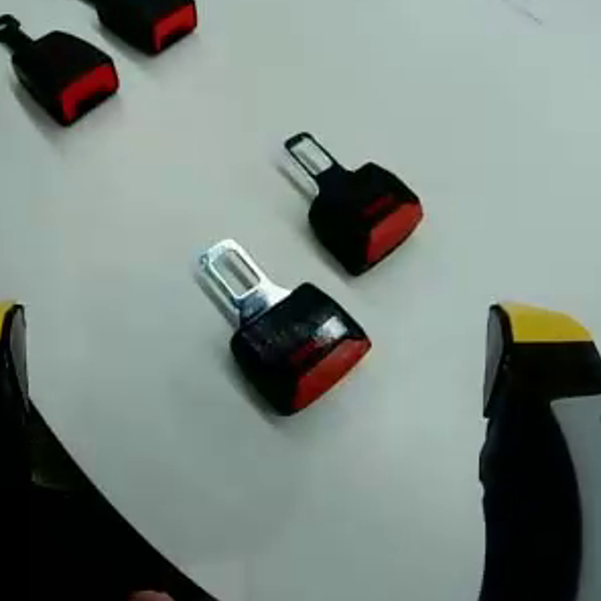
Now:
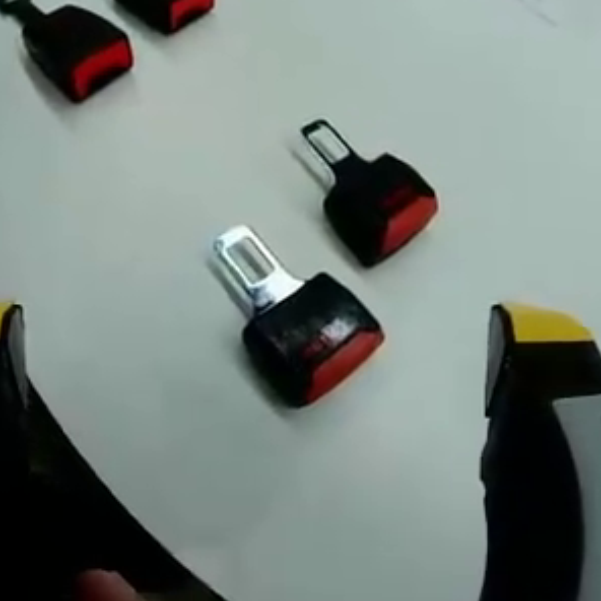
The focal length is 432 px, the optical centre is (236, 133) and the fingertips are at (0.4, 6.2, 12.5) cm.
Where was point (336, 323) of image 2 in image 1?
[321, 332]
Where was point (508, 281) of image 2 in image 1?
[498, 281]
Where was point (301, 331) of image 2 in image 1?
[287, 340]
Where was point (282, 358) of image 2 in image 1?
[269, 367]
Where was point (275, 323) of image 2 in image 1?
[261, 333]
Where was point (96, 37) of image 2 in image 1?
[82, 61]
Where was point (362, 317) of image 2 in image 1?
[347, 326]
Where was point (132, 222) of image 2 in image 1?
[122, 239]
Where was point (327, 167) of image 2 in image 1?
[311, 178]
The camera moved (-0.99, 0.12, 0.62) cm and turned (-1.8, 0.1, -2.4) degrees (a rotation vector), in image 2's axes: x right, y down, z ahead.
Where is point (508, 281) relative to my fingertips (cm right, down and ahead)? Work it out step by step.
In image 1: (498, 281)
Lens distortion: too large to triangulate
Depth by eye: about 21.9 cm
Right of the camera: about 17.0 cm
Down from the camera: about 9.2 cm
From the fingertips = (right, down, depth) - fingertips = (17.0, 9.2, 21.9) - (0.4, 6.2, 12.5) = (16.6, 3.0, 9.4) cm
Between the fingers? no
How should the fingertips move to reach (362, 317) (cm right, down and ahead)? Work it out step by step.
In image 1: (347, 326)
Lens distortion: too large to triangulate
Depth by eye: about 17.6 cm
Right of the camera: about 5.7 cm
Down from the camera: about 8.3 cm
From the fingertips = (right, down, depth) - fingertips = (5.7, 8.3, 17.6) - (0.4, 6.2, 12.5) = (5.3, 2.1, 5.1) cm
Between the fingers? no
